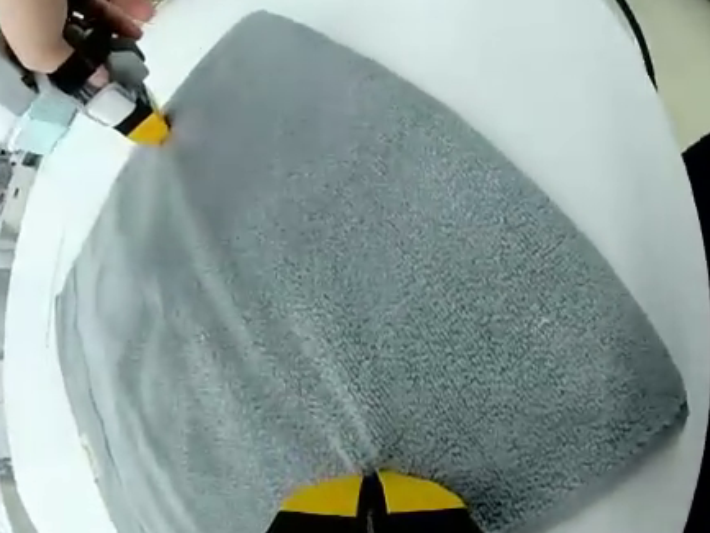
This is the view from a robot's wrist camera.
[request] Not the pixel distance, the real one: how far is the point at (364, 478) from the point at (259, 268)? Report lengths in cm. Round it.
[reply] 9cm
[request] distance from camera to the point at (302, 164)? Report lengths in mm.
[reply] 150mm
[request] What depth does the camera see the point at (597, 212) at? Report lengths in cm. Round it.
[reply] 10cm
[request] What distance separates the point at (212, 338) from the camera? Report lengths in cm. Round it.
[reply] 15cm
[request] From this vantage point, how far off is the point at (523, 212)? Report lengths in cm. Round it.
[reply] 11cm
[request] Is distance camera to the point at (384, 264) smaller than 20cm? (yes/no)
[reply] yes
